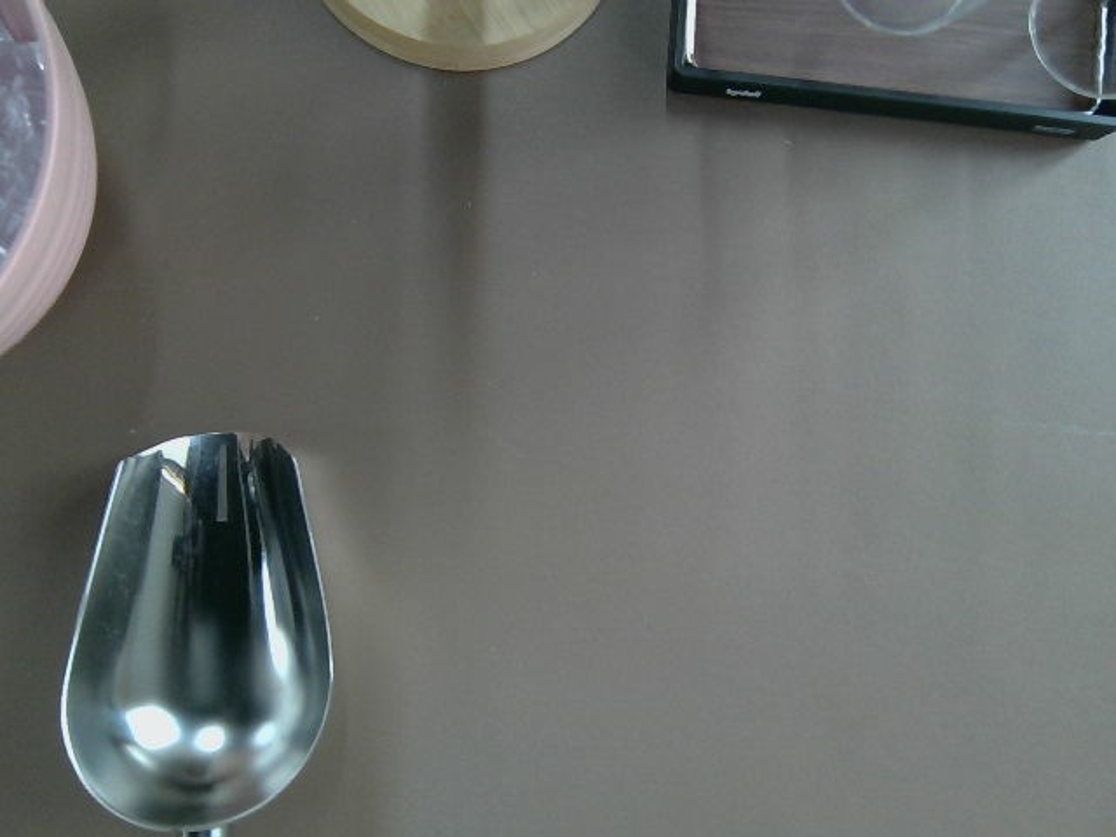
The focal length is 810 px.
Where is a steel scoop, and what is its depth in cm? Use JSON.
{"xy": [199, 670], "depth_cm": 30.2}
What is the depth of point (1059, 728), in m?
0.351
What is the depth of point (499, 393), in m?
0.345
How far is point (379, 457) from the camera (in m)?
0.339
